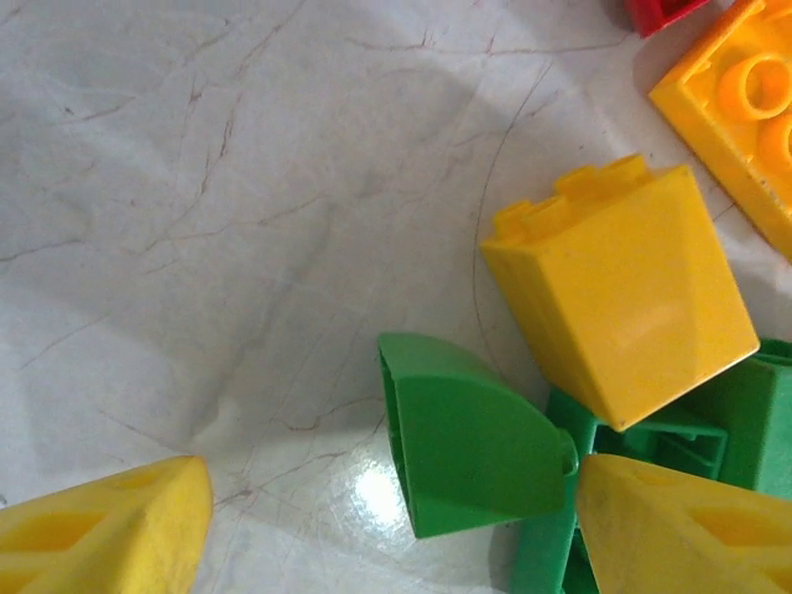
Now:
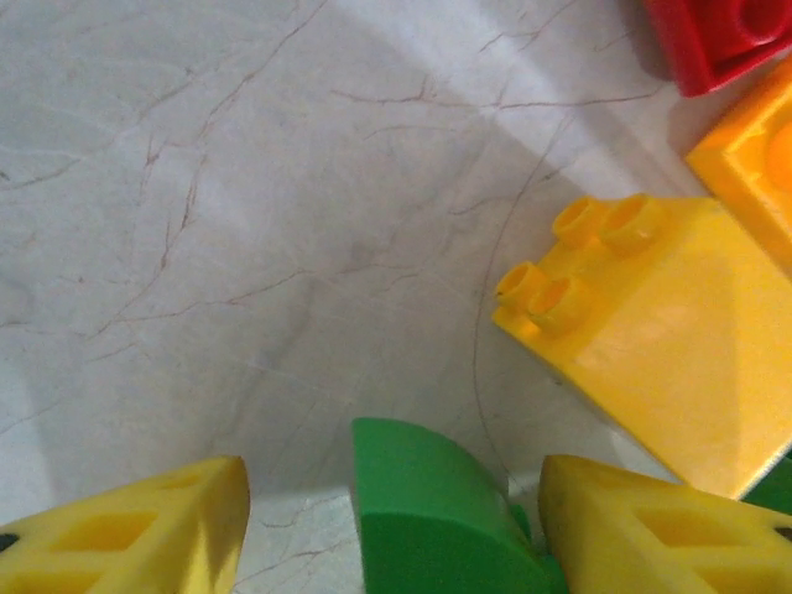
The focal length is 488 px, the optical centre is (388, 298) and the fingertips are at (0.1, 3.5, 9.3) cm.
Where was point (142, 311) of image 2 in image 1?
[185, 230]
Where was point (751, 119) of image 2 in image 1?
[701, 54]
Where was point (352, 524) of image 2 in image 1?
[367, 427]
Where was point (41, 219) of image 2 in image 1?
[100, 149]
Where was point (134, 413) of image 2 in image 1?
[175, 323]
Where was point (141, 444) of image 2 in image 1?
[182, 352]
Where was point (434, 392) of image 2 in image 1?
[439, 304]
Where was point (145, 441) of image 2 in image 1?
[185, 348]
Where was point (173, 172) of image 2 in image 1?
[213, 108]
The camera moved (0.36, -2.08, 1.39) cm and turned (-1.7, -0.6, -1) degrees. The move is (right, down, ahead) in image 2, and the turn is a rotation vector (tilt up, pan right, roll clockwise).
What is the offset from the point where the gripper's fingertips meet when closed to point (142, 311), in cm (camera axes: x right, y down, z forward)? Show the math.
In image 1: (185, 230)
Lens distortion: small
With the camera's turn undone = (185, 230) rotated by (1.7, 0.6, 1) degrees = (191, 212)
Shift in y = 212 - 311 = -99 px
Pixels from centre = 212 - 298 = -86 px
Depth = (focal length * move down - pixels from centre * move ahead) / shift = (488 * (-2.08) - (-86) * 1.39) / (-99) = (-1015.04 - (-119.54)) / (-99) = -895.5 / (-99) = 9.0 cm
Right of the camera = (x - centre x) * depth / focal length = (142 - 388) * 9.0 / 488 = -4.5 cm
Down from the camera = (y - centre y) * depth / focal length = (311 - 298) * 9.0 / 488 = 0.2 cm
From the fingertips = (right, down, depth) - fingertips = (-4.5, 0.2, 9.0) - (0.1, 3.5, 9.3) = (-4.6, -3.3, -0.3) cm
Would closing now pinch that exact spot? no
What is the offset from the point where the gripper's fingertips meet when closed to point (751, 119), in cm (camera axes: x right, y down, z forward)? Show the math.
In image 1: (701, 54)
Lens distortion: small
With the camera's turn undone = (701, 54) rotated by (1.7, 0.6, 1) degrees = (718, 40)
Shift in y = 40 - 119 = -79 px
Pixels from centre = 40 - 298 = -258 px
Depth = (focal length * move down - pixels from centre * move ahead) / shift = (488 * (-2.08) - (-258) * 1.39) / (-79) = (-1015.04 - (-358.62)) / (-79) = -656.42 / (-79) = 8.3 cm
Right of the camera = (x - centre x) * depth / focal length = (751 - 388) * 8.3 / 488 = 6.2 cm
Down from the camera = (y - centre y) * depth / focal length = (119 - 298) * 8.3 / 488 = -3.0 cm
From the fingertips = (right, down, depth) - fingertips = (6.2, -3.0, 8.3) - (0.1, 3.5, 9.3) = (6.1, -6.5, -1.0) cm
Would closing now pinch that exact spot? no
